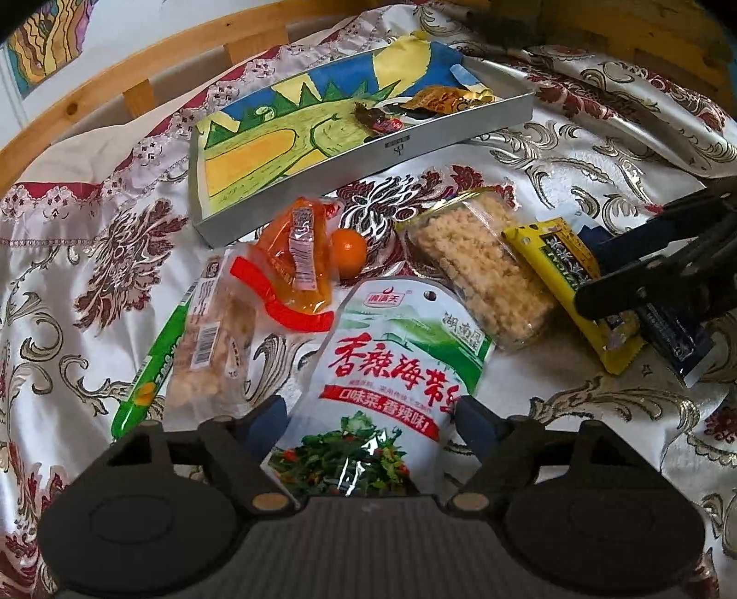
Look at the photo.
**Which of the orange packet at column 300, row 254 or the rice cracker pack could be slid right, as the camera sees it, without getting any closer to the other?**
the rice cracker pack

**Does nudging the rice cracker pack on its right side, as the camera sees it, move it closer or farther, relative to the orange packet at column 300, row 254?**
closer

